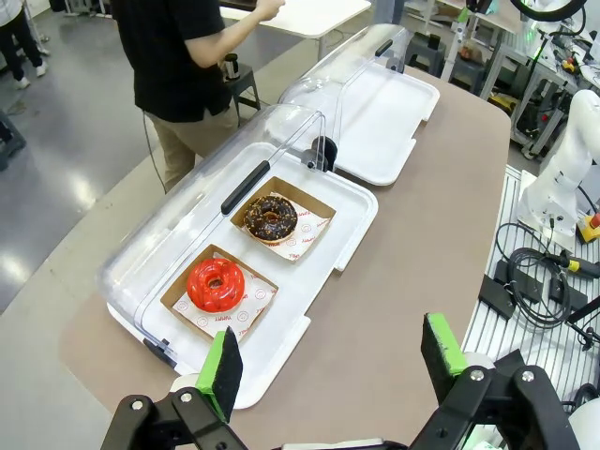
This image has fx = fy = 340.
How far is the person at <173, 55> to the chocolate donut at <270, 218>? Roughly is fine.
45 cm.
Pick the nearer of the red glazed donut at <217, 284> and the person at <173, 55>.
The red glazed donut.
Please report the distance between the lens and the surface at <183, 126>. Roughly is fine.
84 cm.
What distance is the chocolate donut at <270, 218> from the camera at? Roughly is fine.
59 cm.
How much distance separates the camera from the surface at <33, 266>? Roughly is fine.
132 cm.
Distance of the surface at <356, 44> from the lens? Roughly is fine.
68 cm.
